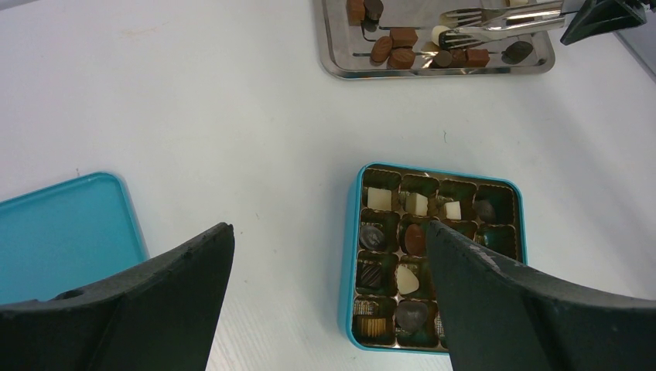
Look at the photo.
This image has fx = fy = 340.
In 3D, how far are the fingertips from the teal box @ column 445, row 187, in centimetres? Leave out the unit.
25.2
